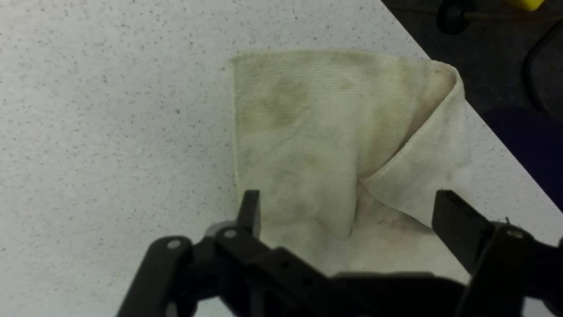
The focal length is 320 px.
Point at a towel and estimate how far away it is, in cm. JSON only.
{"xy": [352, 145], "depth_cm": 25.2}
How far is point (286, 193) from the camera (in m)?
0.271
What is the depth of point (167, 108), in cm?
22.8
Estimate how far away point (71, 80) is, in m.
0.210
